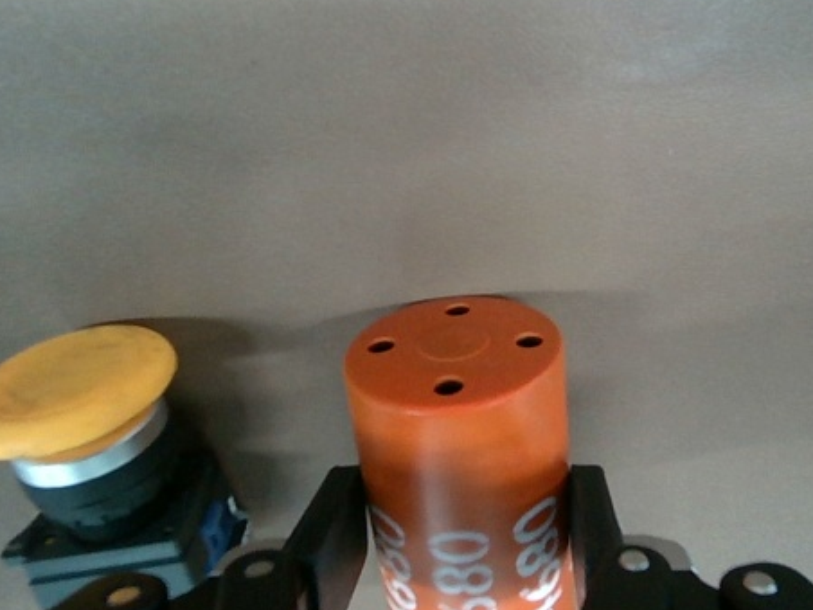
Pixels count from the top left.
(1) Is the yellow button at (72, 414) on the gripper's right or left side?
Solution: Left
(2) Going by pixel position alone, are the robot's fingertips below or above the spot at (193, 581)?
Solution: Above
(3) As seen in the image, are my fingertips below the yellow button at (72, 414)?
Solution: Yes
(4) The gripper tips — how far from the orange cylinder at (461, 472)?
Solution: Approximately 1.6 in
